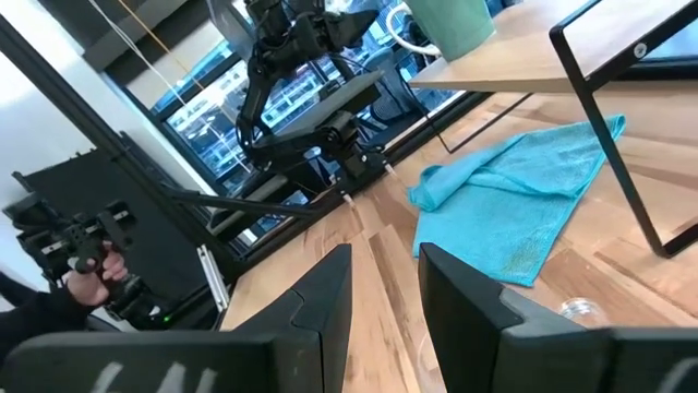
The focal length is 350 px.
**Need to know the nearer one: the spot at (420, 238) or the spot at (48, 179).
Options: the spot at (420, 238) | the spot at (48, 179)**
the spot at (420, 238)

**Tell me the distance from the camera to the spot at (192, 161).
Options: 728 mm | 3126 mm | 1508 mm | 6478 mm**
3126 mm

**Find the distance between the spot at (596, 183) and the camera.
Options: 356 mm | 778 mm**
356 mm

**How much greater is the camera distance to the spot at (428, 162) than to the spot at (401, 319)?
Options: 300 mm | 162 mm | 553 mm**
300 mm

